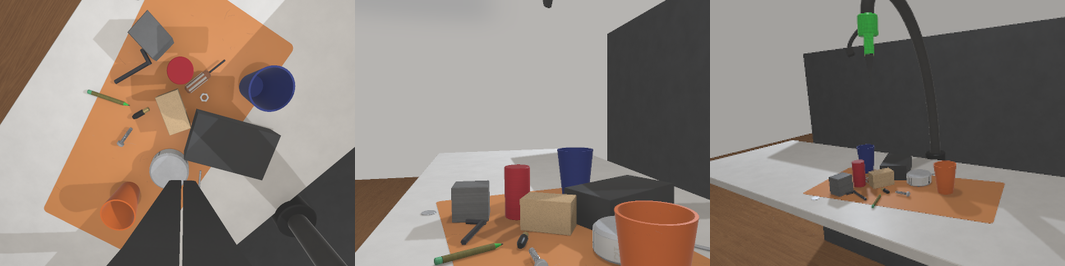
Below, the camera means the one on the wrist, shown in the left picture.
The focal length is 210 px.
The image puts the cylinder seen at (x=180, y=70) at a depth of 34 cm.
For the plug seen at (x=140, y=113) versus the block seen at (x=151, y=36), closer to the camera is the block.
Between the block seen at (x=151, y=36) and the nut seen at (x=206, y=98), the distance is 16 cm.
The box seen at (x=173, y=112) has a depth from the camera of 39 cm.
